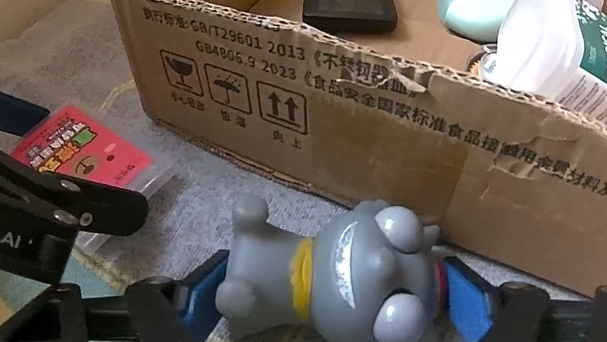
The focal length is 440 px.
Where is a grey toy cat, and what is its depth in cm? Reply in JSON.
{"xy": [365, 280], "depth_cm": 10.8}
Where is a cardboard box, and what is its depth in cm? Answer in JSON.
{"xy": [526, 184], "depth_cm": 12.8}
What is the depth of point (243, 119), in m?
0.169
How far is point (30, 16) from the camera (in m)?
0.279
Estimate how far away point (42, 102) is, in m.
0.214
